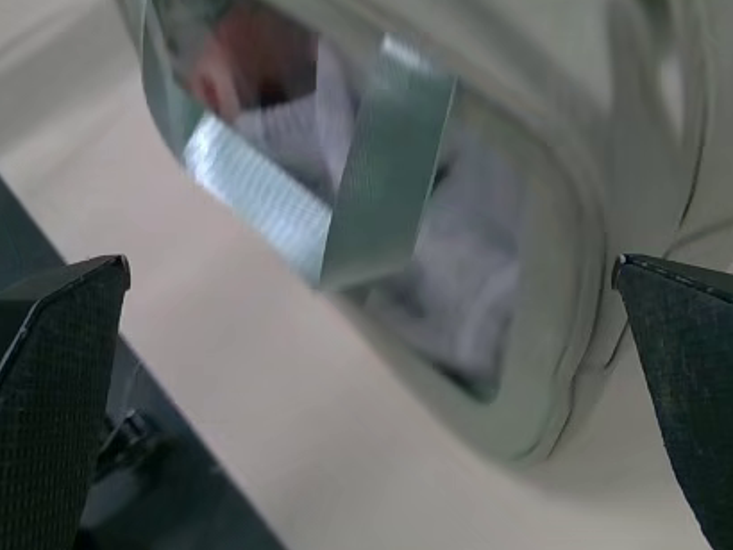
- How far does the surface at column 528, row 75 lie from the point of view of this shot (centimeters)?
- approx. 13.1 cm
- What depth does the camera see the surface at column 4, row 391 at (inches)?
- approx. 2.4 in
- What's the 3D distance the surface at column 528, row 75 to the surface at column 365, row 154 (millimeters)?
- approx. 46 mm
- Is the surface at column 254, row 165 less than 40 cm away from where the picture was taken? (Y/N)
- Y
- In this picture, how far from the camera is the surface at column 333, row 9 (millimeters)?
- approx. 159 mm
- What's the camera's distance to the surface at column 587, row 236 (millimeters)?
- approx. 136 mm
